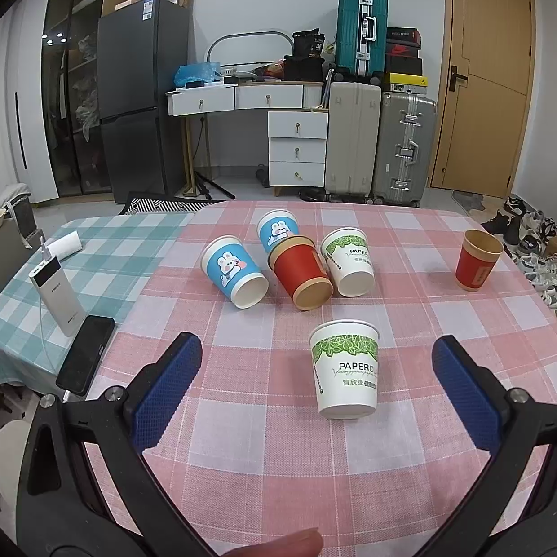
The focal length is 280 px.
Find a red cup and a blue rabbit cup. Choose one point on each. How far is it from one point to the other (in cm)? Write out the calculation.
Red cup: pixel (300, 273), depth: about 37.9 cm
Blue rabbit cup: pixel (234, 271), depth: about 37.2 cm
Offset in the image plane: about 9.2 cm
Depth offset = 37.9 - 37.2 = 0.7 cm
Straight-line distance = sqrt(offset in the image plane^2 + depth offset^2) = sqrt(9.2^2 + 0.7^2) = 9.2 cm
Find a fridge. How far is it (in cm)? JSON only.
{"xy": [138, 104], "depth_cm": 147.8}
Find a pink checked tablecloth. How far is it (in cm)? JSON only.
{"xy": [252, 449], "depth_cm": 22.5}
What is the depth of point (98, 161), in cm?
186.9
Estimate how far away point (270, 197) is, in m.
2.05
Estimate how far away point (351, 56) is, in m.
1.42
